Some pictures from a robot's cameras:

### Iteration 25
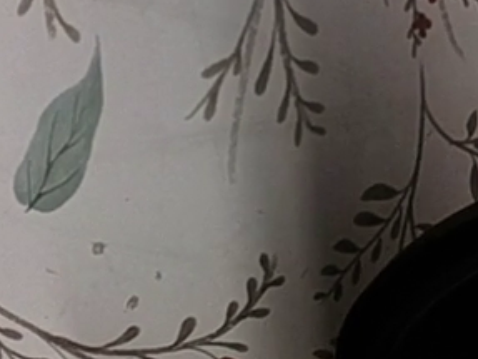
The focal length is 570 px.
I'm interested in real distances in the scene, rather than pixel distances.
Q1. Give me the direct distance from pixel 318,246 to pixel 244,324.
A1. 0.8 in

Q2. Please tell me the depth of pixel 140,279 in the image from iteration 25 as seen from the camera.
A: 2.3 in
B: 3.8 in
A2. B


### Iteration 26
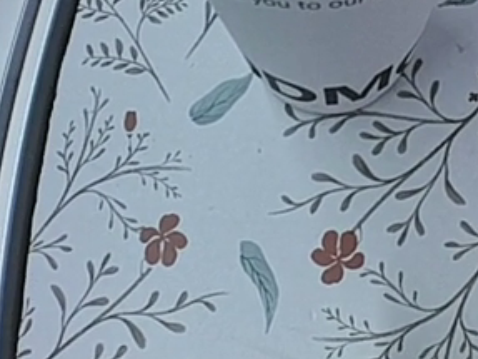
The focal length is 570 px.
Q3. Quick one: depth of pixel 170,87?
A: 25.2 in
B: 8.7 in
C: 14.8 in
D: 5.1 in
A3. B

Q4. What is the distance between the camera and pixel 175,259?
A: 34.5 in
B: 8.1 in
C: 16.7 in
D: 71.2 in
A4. B

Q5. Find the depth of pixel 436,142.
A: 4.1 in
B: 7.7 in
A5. B

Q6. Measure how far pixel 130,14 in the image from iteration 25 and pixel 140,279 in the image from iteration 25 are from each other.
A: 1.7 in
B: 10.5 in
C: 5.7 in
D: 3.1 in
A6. A


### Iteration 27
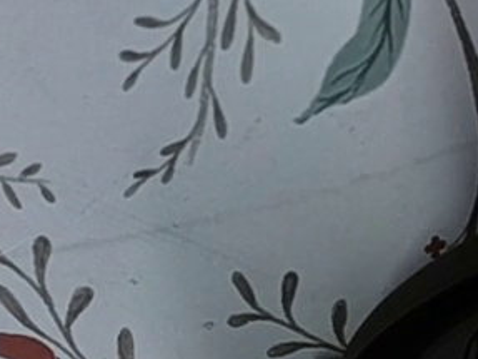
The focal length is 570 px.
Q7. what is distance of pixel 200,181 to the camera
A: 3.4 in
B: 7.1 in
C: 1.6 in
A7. A

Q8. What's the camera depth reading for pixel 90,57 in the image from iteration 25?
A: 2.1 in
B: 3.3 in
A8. B


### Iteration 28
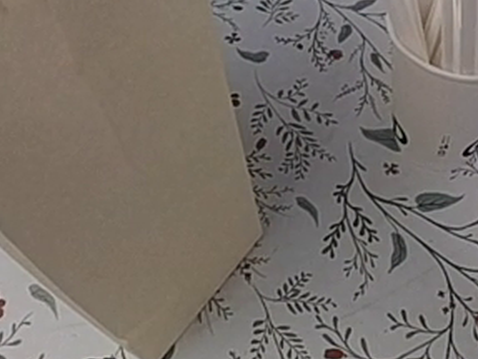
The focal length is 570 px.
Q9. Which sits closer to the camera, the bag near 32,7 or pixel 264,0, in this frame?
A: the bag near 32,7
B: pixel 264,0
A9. A

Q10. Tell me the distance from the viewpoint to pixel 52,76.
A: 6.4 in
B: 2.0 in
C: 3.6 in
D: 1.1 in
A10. A

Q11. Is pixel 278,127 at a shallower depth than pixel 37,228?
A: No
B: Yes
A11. A

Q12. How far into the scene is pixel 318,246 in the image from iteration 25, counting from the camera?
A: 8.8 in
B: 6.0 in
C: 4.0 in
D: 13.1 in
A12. C

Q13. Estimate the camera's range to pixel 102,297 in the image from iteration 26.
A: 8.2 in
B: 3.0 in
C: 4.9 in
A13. A

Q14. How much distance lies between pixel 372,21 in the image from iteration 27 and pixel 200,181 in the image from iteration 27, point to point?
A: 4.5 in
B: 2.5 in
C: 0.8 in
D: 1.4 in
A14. D

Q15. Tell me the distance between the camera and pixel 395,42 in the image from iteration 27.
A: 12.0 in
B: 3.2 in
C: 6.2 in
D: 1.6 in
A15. B

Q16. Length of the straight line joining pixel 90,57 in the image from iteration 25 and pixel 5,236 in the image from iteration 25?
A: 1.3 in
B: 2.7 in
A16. A

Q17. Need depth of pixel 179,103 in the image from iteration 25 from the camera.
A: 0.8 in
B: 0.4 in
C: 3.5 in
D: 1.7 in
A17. C

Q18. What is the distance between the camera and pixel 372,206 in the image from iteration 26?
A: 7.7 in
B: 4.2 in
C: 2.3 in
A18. A

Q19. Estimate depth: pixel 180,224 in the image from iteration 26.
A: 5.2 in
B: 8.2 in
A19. B

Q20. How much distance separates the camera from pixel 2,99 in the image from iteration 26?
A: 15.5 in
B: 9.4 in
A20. B

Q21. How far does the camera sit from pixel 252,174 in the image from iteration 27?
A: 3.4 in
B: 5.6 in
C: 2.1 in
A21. A

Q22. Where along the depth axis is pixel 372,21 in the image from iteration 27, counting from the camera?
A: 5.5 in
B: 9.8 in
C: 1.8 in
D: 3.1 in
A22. D

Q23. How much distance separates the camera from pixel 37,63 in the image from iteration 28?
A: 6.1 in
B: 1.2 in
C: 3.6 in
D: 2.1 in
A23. A

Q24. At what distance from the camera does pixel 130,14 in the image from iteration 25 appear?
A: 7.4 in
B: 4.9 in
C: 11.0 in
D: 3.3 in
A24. D

